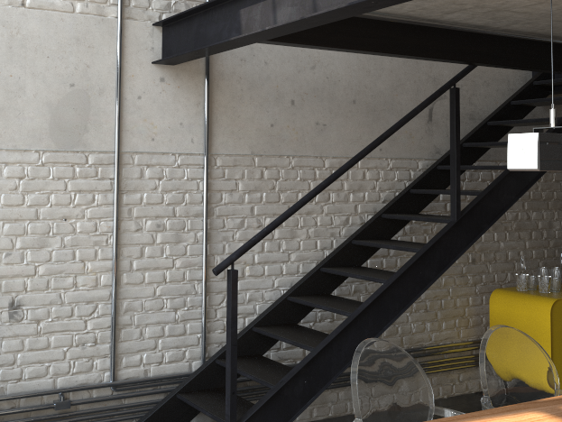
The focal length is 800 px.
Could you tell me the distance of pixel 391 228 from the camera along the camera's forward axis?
540cm

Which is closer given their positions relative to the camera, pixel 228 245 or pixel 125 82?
pixel 125 82

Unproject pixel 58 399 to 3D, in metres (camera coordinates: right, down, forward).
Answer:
(-1.23, 1.03, 4.49)

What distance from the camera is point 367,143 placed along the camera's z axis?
5550 millimetres

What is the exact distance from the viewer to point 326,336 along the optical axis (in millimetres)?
4620

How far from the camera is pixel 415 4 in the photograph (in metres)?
4.02

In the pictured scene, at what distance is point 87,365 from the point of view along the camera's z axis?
457 cm

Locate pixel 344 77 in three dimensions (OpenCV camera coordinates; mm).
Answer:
(434, -910, 5423)

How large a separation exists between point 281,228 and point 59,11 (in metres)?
1.95

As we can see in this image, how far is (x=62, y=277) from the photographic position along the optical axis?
14.7 feet

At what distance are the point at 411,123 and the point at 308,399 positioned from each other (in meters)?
2.33

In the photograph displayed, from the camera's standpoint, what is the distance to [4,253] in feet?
14.1

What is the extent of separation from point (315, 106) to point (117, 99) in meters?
1.40

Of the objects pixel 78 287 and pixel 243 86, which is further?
pixel 243 86

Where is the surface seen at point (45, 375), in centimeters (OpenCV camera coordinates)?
(-129, 89, 445)

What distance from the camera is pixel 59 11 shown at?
4.38 m

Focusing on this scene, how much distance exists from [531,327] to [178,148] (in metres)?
2.80

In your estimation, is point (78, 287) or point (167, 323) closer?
point (78, 287)

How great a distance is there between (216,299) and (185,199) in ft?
2.13

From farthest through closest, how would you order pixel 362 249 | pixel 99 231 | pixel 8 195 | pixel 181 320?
pixel 362 249 > pixel 181 320 > pixel 99 231 > pixel 8 195

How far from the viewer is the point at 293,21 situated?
334 centimetres

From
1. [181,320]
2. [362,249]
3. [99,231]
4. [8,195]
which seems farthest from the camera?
[362,249]

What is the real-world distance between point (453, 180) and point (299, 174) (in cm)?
103
